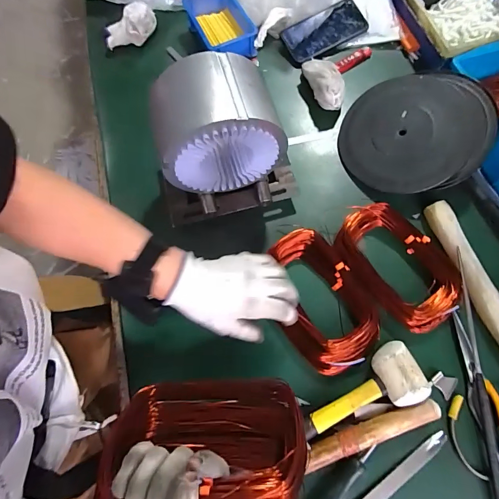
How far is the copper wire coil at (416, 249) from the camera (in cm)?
47.2
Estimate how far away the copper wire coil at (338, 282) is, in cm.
46.5
